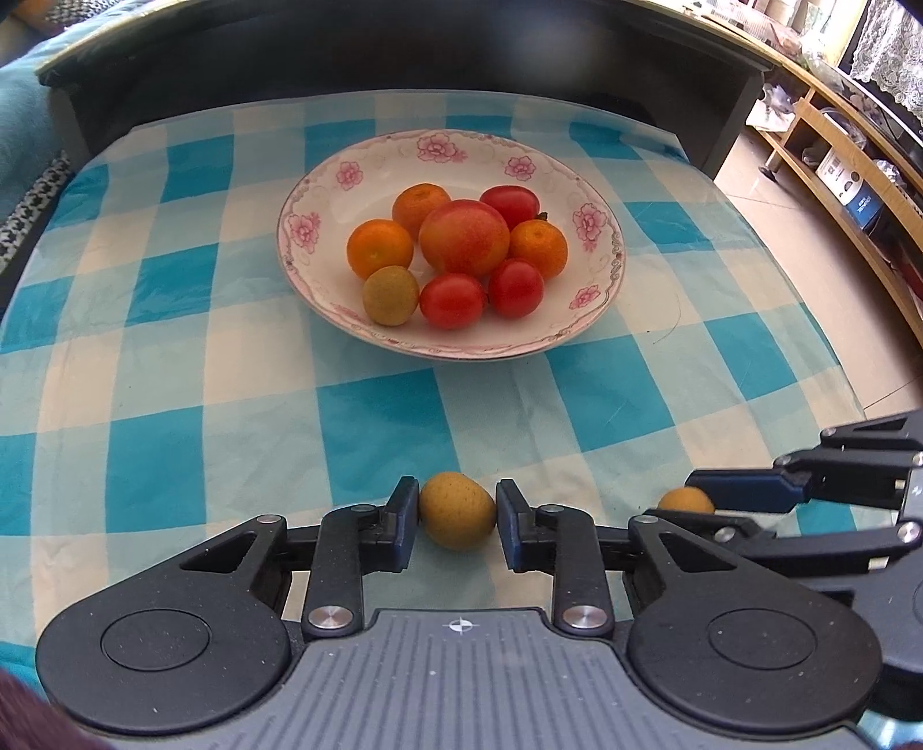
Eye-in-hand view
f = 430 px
Operator: between the dark raised board and the large red-orange fruit which is further from camera
Robot: the dark raised board
Operator: between the checked blue-and-white cloth and the flowered plate which is further from camera
Robot: the flowered plate
Operator: What's the large red-orange fruit's width? No need to be exact. Write numbers in words.
Robot: four centimetres
Operator: How far is the large red-orange fruit at [464, 236] away from the dark raised board at [403, 52]? No need to be exact. Write numbers in words.
Robot: nineteen centimetres
